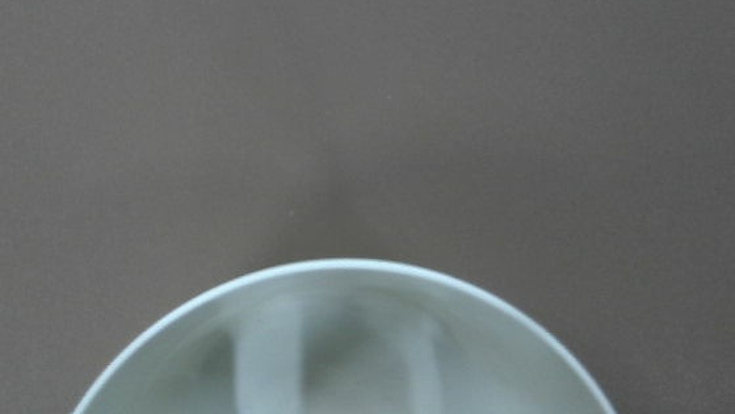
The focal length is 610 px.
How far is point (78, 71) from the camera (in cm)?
16.4
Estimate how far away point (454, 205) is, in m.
0.17
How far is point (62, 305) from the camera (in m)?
0.16
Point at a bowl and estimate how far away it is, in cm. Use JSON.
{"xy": [298, 356], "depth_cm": 15.7}
